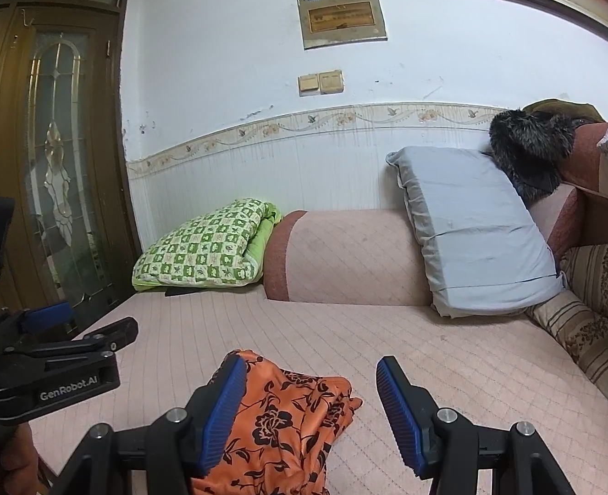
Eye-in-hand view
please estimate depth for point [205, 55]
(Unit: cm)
Depth: 105.4 cm.

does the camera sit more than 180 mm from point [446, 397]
Yes.

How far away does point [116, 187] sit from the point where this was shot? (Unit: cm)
Around 121.6 cm.

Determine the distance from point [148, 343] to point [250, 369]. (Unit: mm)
Just about 375 mm.

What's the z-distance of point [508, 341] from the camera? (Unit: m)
Somewhere near 0.478 m.

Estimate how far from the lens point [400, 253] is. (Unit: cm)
I'd say 74.6 cm.

